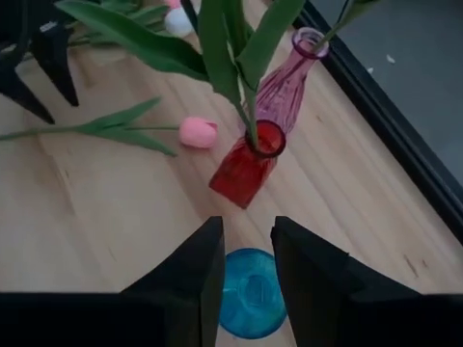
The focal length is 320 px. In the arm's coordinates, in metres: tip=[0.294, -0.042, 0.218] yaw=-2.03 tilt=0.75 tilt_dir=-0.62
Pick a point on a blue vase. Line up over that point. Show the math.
Blue vase: pixel (252, 293)
Going straight down, the gripper lands at: (198, 276)
Error right in the image ≈ 0.035 m
Error up in the image ≈ -0.017 m
Image right, in the arm's axes = (cos(yaw), sin(yaw)) = (cos(-2.03), sin(-2.03)) = (-0.443, -0.896)
Image up, in the arm's axes = (-sin(yaw), cos(yaw)) = (0.896, -0.443)
Move = error right * image right + error up * image up = 0.035 * (-0.443, -0.896) + (-0.017) * (0.896, -0.443) = (-0.031, -0.024) m
New position = tip + move = (0.294, -0.042) + (-0.031, -0.024) = (0.263, -0.066) m
Distance to move = sqrt((-0.031)^2 + (-0.024)^2) = 0.039 m
Lined up before moving (within 0.02 m)? 0.039 >= 0.02, so no
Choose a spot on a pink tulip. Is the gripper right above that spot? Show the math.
Pink tulip: pixel (198, 132)
Going straight down, the gripper lands at: (198, 276)
Error right in the image ≈ -0.007 m
Error up in the image ≈ 0.156 m
Image right, in the arm's axes = (cos(yaw), sin(yaw)) = (cos(-2.03), sin(-2.03)) = (-0.443, -0.896)
Image up, in the arm's axes = (-sin(yaw), cos(yaw)) = (0.896, -0.443)
Move = error right * image right + error up * image up = -0.007 * (-0.443, -0.896) + 0.156 * (0.896, -0.443) = (0.143, -0.063) m
New position = tip + move = (0.294, -0.042) + (0.143, -0.063) = (0.437, -0.105) m
Distance to move = sqrt(0.143^2 + (-0.063)^2) = 0.156 m
Lined up (within 0.02 m)? 0.156 >= 0.02, so no
